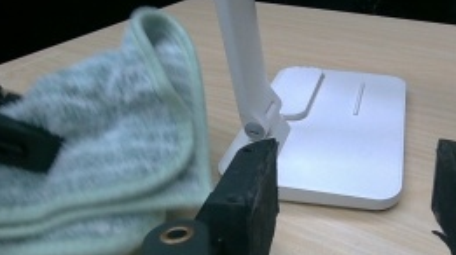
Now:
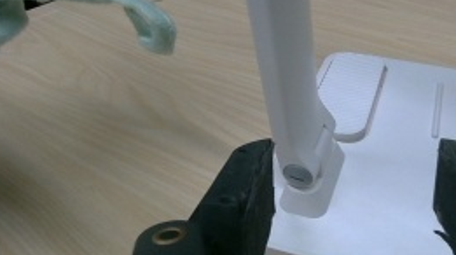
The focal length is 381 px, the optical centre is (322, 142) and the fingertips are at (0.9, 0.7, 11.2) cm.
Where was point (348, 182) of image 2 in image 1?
[293, 144]
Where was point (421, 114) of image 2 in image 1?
[347, 101]
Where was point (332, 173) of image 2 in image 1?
[281, 137]
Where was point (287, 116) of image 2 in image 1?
[246, 91]
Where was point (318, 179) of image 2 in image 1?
[269, 135]
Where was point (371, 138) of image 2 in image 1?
[310, 118]
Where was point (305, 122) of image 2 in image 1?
[257, 92]
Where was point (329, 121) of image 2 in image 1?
[277, 99]
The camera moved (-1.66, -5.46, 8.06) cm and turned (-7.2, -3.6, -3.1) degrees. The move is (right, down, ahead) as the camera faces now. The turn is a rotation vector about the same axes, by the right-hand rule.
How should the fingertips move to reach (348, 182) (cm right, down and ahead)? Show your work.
Match in image 1: (293, 144)
Lens distortion: small
Without the rotation = (293, 144) rotated by (7.2, 3.6, 3.1) degrees = (318, 95)
Disparity in y = 95 - 182 = -87 px
Pixels from centre = 95 - 142 = -47 px
Depth = (focal length · move down - pixels from centre · move ahead) / disparity = (381 · (-5.46) - (-47) · 8.06) / (-87) = (-2080.26 - (-378.82)) / (-87) = -1701.44 / (-87) = 19.6 cm
Right of the camera = (x - centre x) · depth / focal length = (348 - 322) · 19.6 / 381 = 1.3 cm
Down from the camera = (y - centre y) · depth / focal length = (182 - 142) · 19.6 / 381 = 2.1 cm
Offset = (right, down, depth) - fingertips = (1.3, 2.1, 19.6) - (0.9, 0.7, 11.2) = (0.4, 1.4, 8.4) cm
If I closed now, would that point be between the fingertips? no
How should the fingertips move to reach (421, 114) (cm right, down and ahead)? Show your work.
Match in image 1: (347, 101)
Lens distortion: small
Without the rotation = (347, 101) rotated by (7.2, 3.6, 3.1) degrees = (376, 53)
Disparity in y = 53 - 114 = -61 px
Pixels from centre = 53 - 142 = -89 px
Depth = (focal length · move down - pixels from centre · move ahead) / disparity = (381 · (-5.46) - (-89) · 8.06) / (-61) = (-2080.26 - (-717.34)) / (-61) = -1362.92 / (-61) = 22.3 cm
Right of the camera = (x - centre x) · depth / focal length = (421 - 322) · 22.3 / 381 = 5.8 cm
Down from the camera = (y - centre y) · depth / focal length = (114 - 142) · 22.3 / 381 = -1.6 cm
Offset = (right, down, depth) - fingertips = (5.8, -1.6, 22.3) - (0.9, 0.7, 11.2) = (4.9, -2.3, 11.1) cm
If I closed now, would that point be between the fingertips? no
